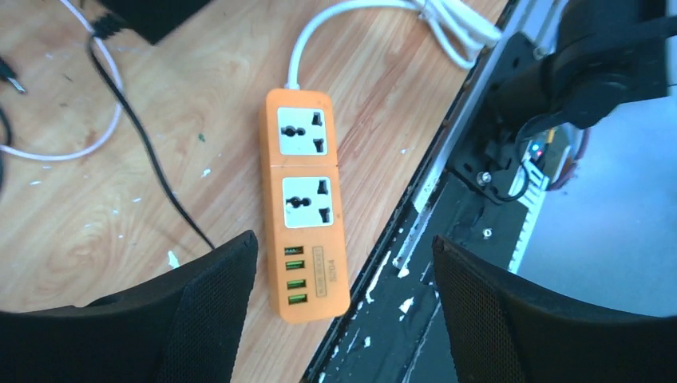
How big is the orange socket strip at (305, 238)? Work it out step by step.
Actual span ≈ 15.7 cm
Endpoints: (294, 90), (312, 320)
Apparent span = √((312 − 294)² + (320 − 90)²) = 231 px
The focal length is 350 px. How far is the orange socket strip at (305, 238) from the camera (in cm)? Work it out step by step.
Distance = focal length × actual span ÷ apparent span = 350 × 15.7 ÷ 231 = 23.8 cm
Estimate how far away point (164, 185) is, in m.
0.23
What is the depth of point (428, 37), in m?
0.34
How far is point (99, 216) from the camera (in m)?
0.21
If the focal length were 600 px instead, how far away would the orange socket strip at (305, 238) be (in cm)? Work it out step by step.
Distance = focal length × actual span ÷ apparent span = 600 × 15.7 ÷ 231 = 40.8 cm
